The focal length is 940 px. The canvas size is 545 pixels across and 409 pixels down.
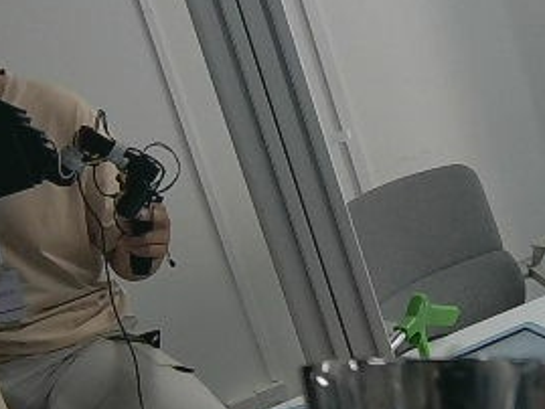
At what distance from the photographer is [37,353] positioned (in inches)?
66.85

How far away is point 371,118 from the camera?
106.03 inches

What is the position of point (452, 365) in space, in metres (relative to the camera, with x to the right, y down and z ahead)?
(0.023, 0.021, 0.120)

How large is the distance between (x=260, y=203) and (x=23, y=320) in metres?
1.163

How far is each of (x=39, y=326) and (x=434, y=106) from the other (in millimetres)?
1440

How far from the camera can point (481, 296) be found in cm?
225.6

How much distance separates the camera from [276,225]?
0.674 m

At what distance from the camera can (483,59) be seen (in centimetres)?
276.3

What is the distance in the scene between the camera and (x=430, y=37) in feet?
8.936

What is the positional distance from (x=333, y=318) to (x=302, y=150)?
0.124 m

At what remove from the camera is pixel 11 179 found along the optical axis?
1243 mm

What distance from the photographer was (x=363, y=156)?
8.846 ft

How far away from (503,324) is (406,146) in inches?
53.80

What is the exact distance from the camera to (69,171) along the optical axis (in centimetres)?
128.9

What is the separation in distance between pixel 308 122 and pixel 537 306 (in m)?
0.903

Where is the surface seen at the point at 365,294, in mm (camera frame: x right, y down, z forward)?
(68, 66, 684)

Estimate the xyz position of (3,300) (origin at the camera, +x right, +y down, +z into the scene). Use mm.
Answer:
(-478, 173, 1749)

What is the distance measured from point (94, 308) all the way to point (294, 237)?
1149 millimetres
